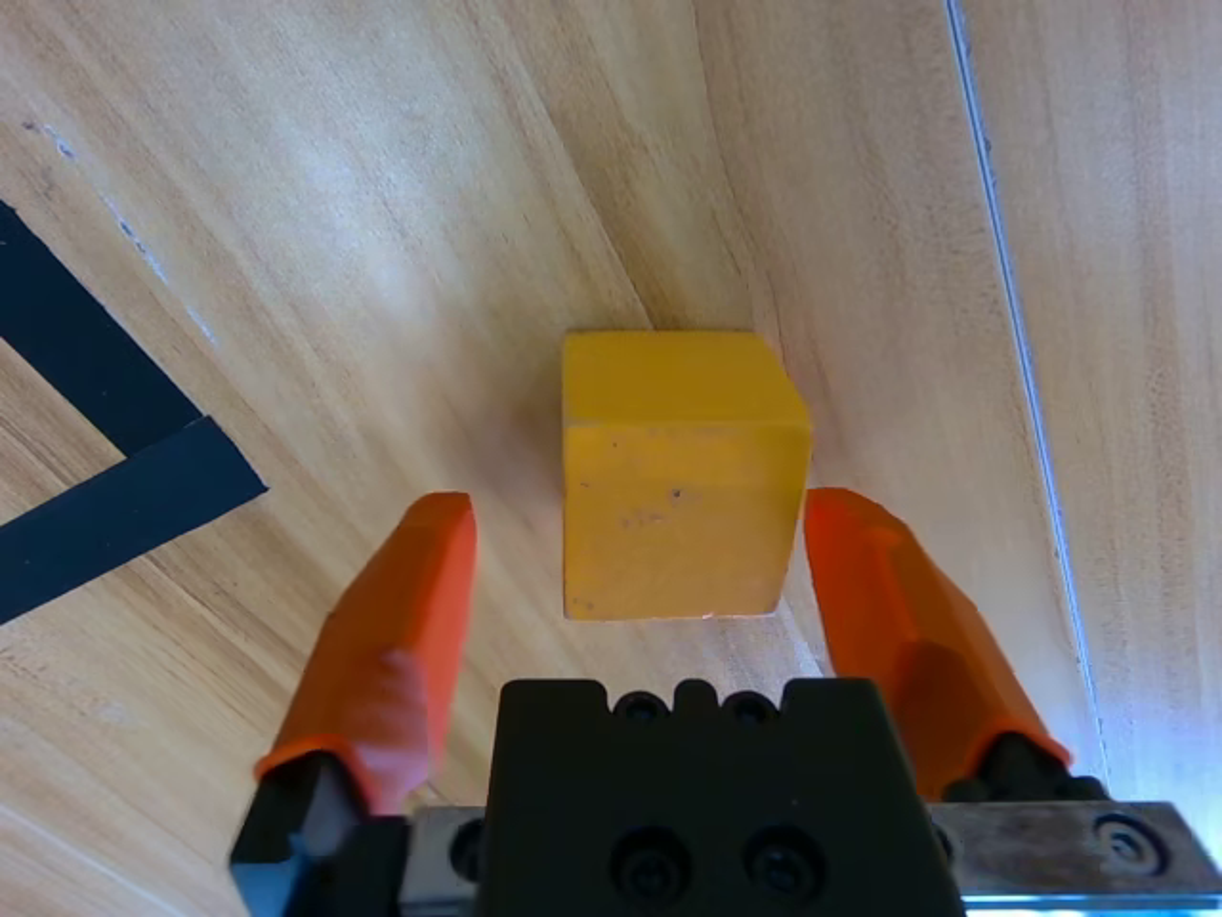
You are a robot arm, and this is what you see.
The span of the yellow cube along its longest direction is 5.3 cm.
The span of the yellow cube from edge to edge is 3.8 cm.
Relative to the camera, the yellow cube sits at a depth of 11.4 cm.
